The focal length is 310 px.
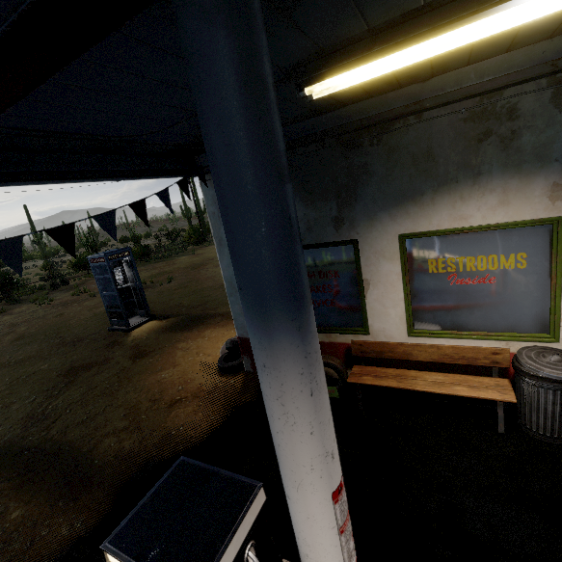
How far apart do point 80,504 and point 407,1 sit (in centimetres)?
617

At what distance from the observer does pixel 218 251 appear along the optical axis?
19.4 ft

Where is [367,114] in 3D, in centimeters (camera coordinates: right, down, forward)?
(108, -210, 391)

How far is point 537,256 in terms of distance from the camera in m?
3.85

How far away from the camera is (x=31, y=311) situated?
16.0m

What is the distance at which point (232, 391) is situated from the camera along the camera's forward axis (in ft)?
19.4

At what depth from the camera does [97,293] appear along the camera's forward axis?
58.1ft

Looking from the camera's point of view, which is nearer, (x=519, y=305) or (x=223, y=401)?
(x=519, y=305)

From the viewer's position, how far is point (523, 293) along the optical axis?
4.03 m

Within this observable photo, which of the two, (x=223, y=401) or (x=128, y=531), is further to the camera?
(x=223, y=401)

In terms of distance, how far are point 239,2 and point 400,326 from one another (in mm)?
4629

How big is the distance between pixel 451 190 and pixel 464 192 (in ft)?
0.46

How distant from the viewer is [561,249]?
12.0ft

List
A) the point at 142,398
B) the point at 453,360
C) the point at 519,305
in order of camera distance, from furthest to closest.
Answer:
the point at 142,398, the point at 453,360, the point at 519,305

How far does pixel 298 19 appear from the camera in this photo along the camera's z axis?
177 cm

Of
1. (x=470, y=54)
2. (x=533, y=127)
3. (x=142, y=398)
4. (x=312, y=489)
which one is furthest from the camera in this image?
(x=142, y=398)

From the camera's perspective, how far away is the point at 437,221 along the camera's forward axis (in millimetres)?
4141

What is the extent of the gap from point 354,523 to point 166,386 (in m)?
4.53

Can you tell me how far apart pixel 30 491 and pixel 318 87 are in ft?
20.8

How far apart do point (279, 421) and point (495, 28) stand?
269 centimetres

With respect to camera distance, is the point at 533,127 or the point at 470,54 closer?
the point at 470,54

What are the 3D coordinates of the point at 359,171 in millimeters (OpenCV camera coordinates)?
(1084, -1542, 4356)

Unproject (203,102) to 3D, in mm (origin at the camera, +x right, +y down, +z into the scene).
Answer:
(-244, -561, 957)
